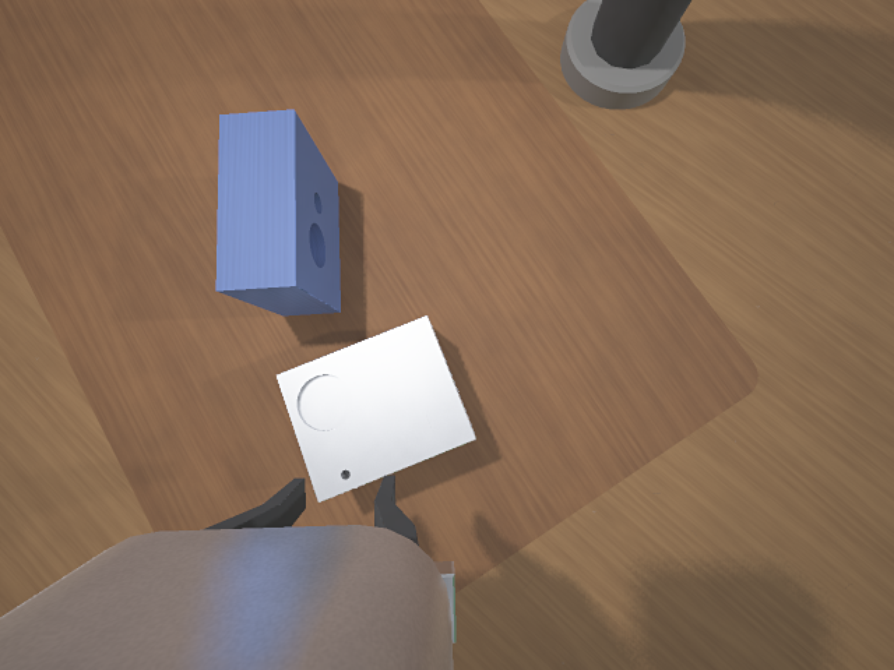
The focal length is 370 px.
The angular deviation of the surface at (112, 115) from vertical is 90 degrees.
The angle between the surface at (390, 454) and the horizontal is 0 degrees.
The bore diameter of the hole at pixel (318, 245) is 29 mm.
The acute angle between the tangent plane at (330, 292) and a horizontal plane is 90 degrees.
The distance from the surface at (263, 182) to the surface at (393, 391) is 141 mm.
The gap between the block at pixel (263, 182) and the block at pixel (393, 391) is 37 mm.
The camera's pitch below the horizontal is 83 degrees.
